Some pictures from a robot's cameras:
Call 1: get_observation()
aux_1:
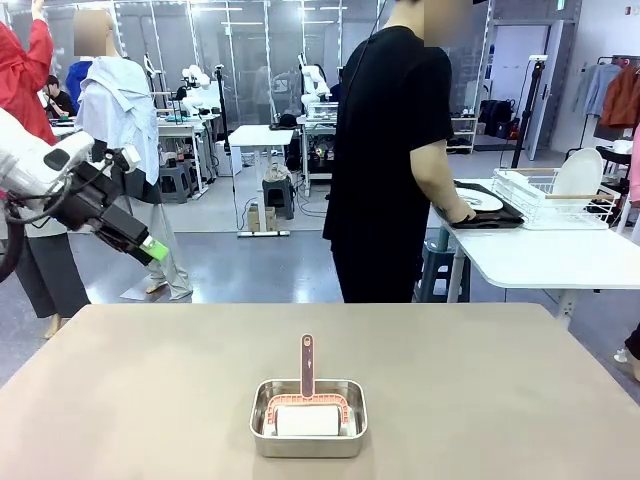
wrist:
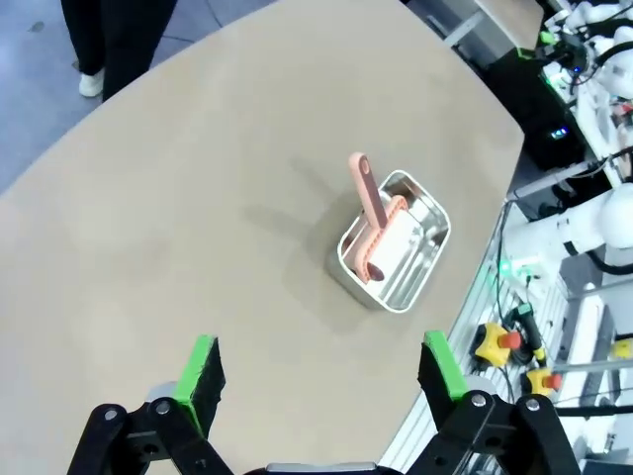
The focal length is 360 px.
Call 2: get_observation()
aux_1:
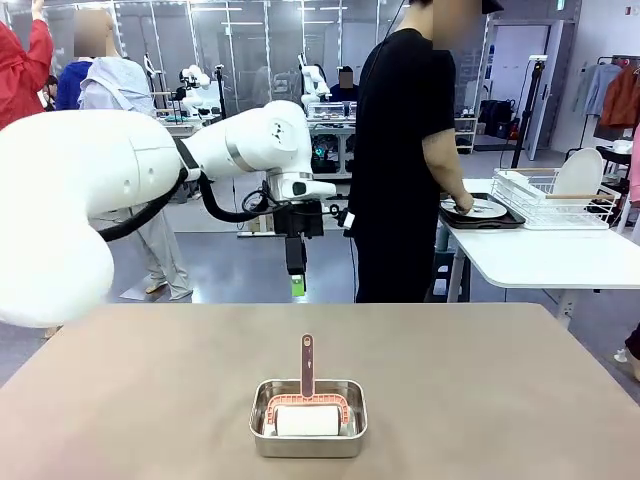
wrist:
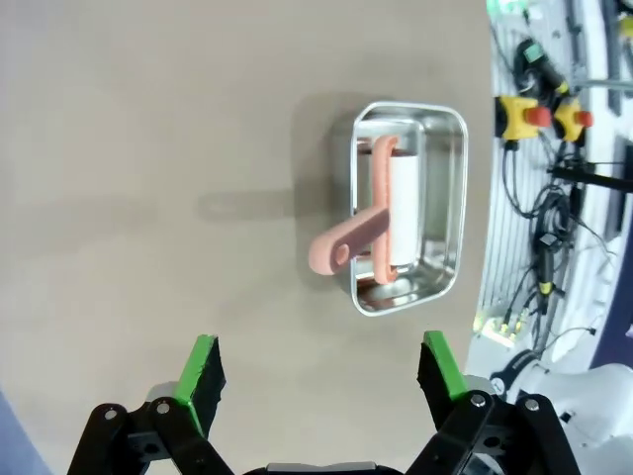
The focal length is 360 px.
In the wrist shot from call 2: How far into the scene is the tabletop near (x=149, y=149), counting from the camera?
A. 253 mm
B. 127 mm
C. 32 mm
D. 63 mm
A
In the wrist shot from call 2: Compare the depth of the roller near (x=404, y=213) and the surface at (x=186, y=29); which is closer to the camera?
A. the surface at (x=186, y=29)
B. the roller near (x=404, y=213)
A
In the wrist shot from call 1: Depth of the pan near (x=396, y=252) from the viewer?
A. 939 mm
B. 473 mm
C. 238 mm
B
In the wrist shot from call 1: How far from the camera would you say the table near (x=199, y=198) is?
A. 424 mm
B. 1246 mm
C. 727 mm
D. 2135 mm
A
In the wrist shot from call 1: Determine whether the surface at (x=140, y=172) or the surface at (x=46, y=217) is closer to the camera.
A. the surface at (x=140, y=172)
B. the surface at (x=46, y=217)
B
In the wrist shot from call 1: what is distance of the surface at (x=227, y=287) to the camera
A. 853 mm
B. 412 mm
B
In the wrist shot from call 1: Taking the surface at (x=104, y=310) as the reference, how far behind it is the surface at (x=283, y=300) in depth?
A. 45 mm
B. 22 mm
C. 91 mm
C
